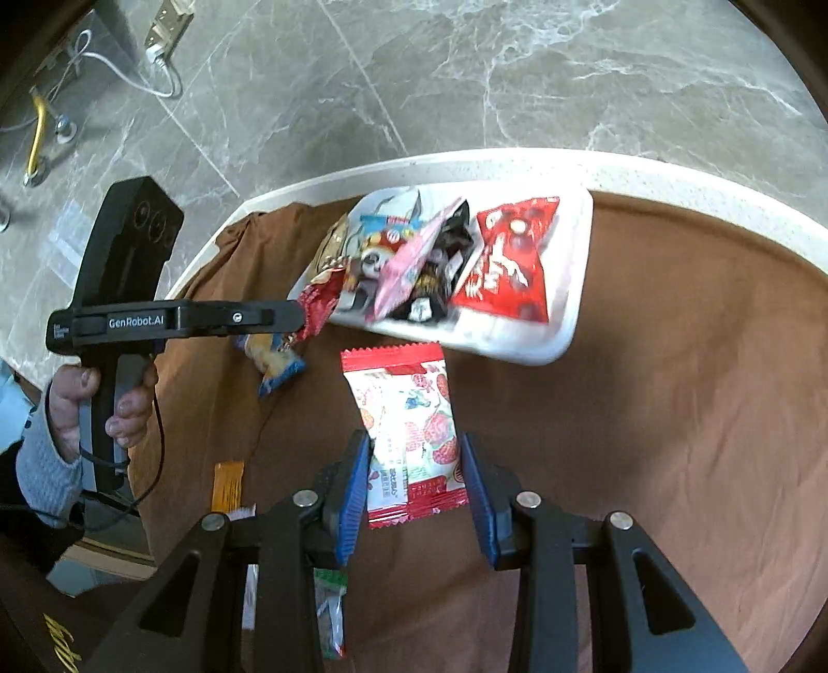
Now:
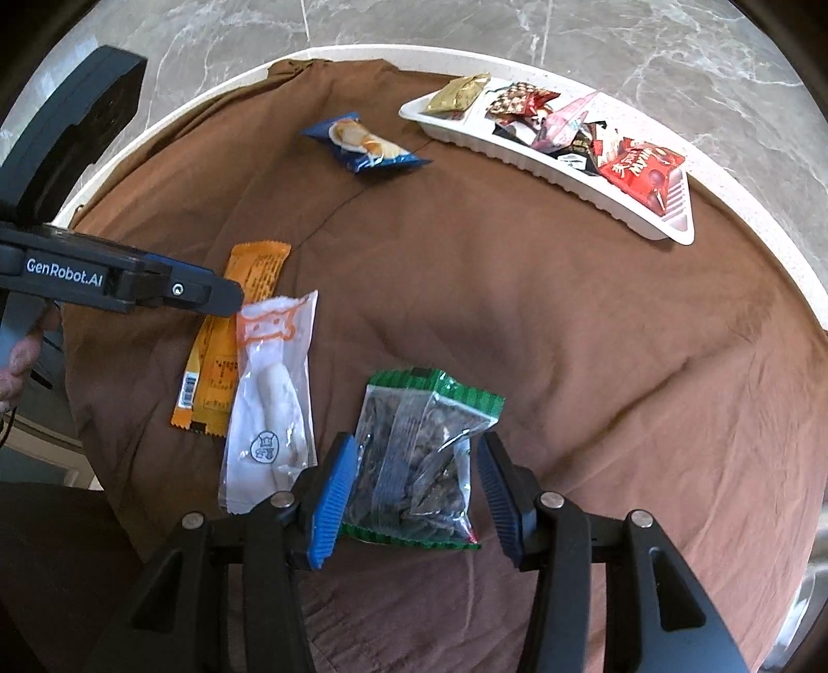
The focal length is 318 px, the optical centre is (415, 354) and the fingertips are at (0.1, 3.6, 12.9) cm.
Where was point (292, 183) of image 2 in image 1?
[236, 398]
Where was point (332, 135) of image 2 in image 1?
[246, 350]
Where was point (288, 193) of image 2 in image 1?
[235, 411]
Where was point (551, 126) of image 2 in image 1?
[382, 288]
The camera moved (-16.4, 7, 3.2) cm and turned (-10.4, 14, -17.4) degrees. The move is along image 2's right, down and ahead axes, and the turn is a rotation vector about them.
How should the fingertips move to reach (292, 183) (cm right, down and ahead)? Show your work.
Same point in image 1: (236, 398)
Lens distortion: too large to triangulate
Estimated depth: about 22.3 cm
Right of the camera: about -10.3 cm
Down from the camera: about -14.4 cm
Offset = (right, down, depth) - fingertips = (-10.3, -14.4, 22.3) - (0.1, 3.6, 12.9) = (-10.4, -18.0, 9.4) cm
Between the fingers? no
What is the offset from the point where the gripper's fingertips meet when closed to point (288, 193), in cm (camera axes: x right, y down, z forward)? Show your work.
Same point in image 1: (235, 411)
Lens distortion: too large to triangulate
Estimated depth: about 21.7 cm
Right of the camera: about -10.2 cm
Down from the camera: about -13.0 cm
Offset = (right, down, depth) - fingertips = (-10.2, -13.0, 21.7) - (0.1, 3.6, 12.9) = (-10.3, -16.6, 8.8) cm
Between the fingers? no
